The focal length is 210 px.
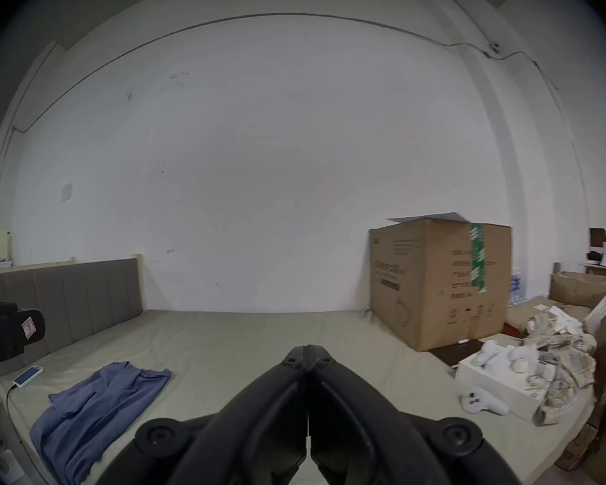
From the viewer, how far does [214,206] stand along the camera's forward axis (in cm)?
122.5

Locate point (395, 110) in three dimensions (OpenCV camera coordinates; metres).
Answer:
(0.663, -0.974, 1.281)

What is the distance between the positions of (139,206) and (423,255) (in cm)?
168.2

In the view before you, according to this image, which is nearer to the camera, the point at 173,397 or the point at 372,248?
the point at 173,397

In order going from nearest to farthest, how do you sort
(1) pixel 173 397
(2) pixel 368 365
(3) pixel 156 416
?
(3) pixel 156 416 → (1) pixel 173 397 → (2) pixel 368 365

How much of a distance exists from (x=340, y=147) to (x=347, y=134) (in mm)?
114

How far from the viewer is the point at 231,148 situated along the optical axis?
1238 millimetres

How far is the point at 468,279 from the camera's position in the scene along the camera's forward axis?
2.141 feet

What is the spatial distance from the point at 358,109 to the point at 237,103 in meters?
0.834

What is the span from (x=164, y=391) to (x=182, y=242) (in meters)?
0.978

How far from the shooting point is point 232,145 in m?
1.239

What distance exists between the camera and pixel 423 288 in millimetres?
665

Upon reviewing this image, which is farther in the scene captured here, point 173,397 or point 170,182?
point 170,182

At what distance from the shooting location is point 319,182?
1253mm

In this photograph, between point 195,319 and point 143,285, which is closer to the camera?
point 195,319

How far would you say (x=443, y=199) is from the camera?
1278mm

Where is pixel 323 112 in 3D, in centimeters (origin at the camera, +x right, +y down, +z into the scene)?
(13.5, -87.5, 126.4)

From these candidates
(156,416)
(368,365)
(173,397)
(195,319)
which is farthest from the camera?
(195,319)

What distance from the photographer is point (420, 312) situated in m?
0.668

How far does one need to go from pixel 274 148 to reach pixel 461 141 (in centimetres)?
146.3

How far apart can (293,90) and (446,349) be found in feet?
5.624

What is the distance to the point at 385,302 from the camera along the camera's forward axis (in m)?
0.993

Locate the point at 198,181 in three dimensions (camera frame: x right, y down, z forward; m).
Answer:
(-0.662, -0.400, 1.225)
